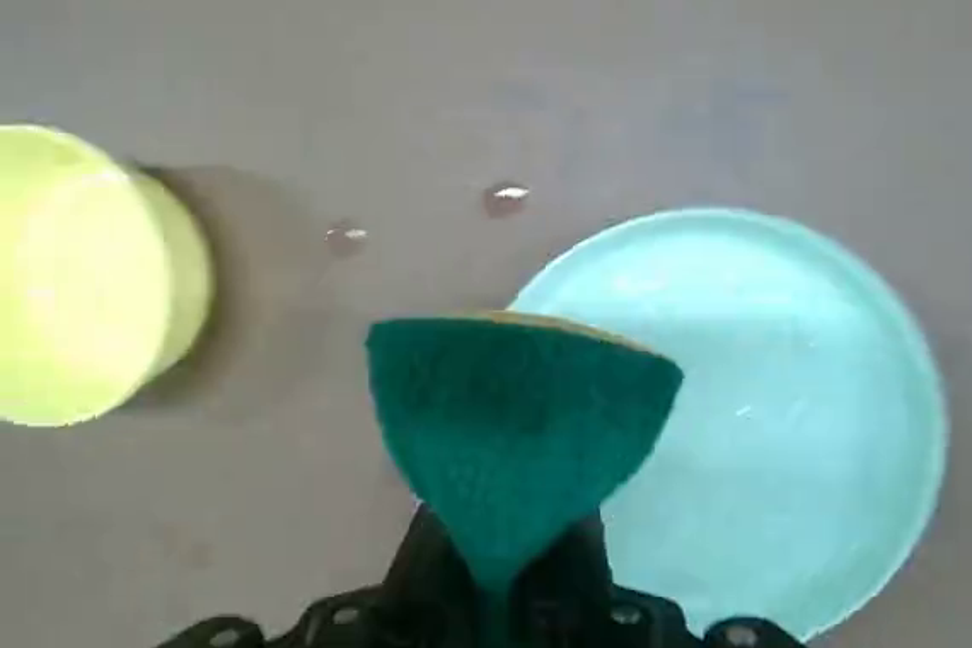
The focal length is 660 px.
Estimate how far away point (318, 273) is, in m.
0.291
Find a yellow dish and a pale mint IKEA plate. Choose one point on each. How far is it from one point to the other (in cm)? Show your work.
Yellow dish: at (104, 254), depth ~ 29.6 cm
Pale mint IKEA plate: at (781, 498), depth ~ 27.4 cm
Offset across the image ~ 31.6 cm
Depth offset = 29.6 - 27.4 = 2.2 cm
Distance = sqrt(offset across the image**2 + depth offset**2) = sqrt(31.6**2 + 2.2**2) = 31.7 cm
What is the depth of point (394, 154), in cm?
28.0
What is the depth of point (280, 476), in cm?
30.5
